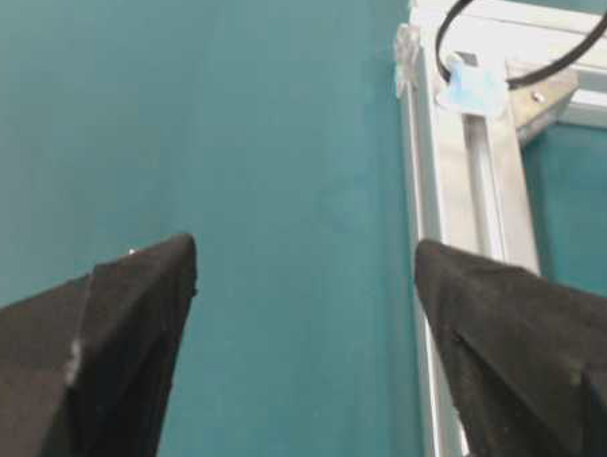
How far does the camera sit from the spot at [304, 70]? 31.2 cm from the camera.
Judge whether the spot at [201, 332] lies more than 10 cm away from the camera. yes
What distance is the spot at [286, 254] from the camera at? Its depth is about 26.8 cm.
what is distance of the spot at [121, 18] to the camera Around 30.7 cm.
